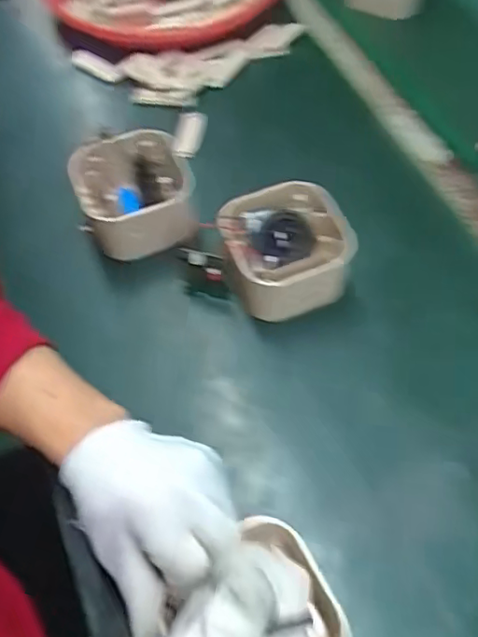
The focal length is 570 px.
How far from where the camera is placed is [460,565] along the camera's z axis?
1.234ft

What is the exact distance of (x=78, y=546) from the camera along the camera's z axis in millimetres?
372

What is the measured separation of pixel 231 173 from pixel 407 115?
0.659 feet

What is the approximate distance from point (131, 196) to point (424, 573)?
0.383 metres

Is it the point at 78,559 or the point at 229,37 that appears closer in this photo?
the point at 78,559

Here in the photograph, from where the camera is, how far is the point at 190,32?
660mm

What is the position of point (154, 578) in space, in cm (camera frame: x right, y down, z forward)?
(-4.5, 13.8, 31.4)

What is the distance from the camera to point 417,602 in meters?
0.363

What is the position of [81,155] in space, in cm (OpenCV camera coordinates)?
(-13.4, -14.0, 48.6)

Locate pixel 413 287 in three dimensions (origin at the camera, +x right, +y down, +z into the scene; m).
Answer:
(0.144, -0.026, 0.467)

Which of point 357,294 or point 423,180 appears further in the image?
point 423,180

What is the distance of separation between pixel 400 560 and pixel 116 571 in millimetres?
179

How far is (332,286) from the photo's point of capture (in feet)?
1.450

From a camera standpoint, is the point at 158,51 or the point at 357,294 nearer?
the point at 357,294

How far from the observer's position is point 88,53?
0.640 meters

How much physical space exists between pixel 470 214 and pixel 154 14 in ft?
1.485

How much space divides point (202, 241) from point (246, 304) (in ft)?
0.207

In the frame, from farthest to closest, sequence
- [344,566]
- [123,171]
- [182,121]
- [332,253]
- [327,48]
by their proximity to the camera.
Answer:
[327,48] > [182,121] > [123,171] > [332,253] > [344,566]

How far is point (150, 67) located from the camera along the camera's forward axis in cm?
62.9

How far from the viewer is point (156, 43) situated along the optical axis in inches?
25.90

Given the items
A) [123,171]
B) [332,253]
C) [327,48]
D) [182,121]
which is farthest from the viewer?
[327,48]

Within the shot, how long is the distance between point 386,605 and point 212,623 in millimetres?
184

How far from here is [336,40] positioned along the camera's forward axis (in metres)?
0.669
